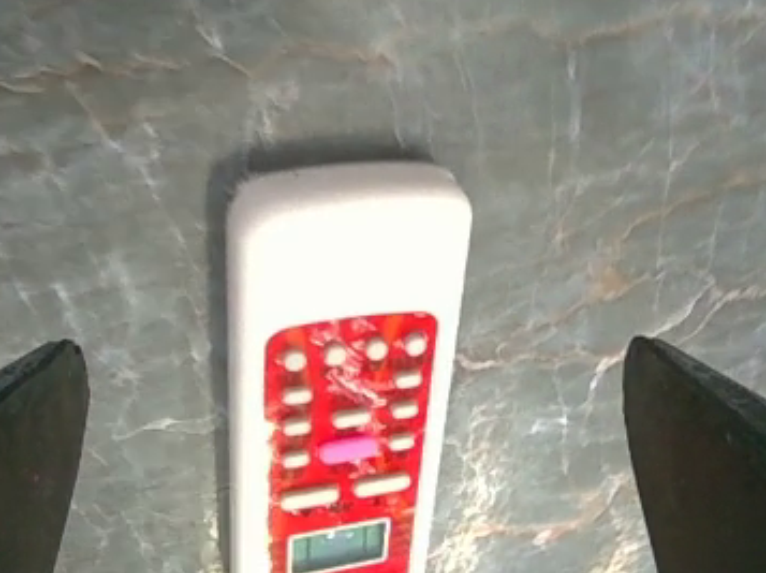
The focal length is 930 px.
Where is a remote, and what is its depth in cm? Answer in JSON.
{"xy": [346, 237], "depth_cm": 19.6}
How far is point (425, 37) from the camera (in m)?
0.200
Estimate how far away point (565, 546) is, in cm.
29.9
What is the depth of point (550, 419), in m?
0.269
